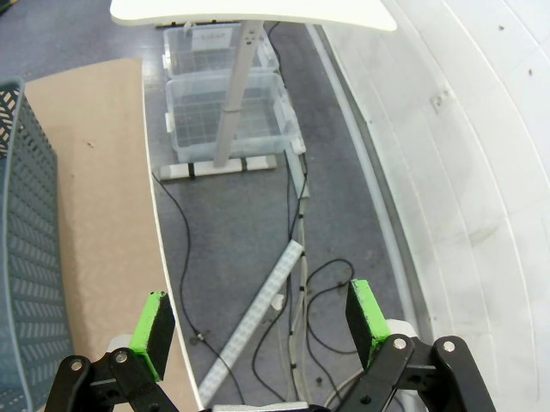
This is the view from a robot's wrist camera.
[INFO] extra depth of the surface at (288, 180) over the surface at (195, 12): 94.7 centimetres
[INFO] the surface at (436, 123) distance to camera: 108.1 centimetres
[INFO] closest between the surface at (138, 201) and the surface at (502, 369): The surface at (138, 201)
[INFO] 3D dist the surface at (502, 369) to the surface at (288, 180): 120.8 centimetres
[INFO] straight-line distance the surface at (436, 123) to the surface at (227, 373): 125.8 centimetres
[INFO] camera-to-surface at (212, 146) distance: 125.7 centimetres
[INFO] straight-line distance the surface at (195, 12) to the surface at (138, 201): 34.9 centimetres
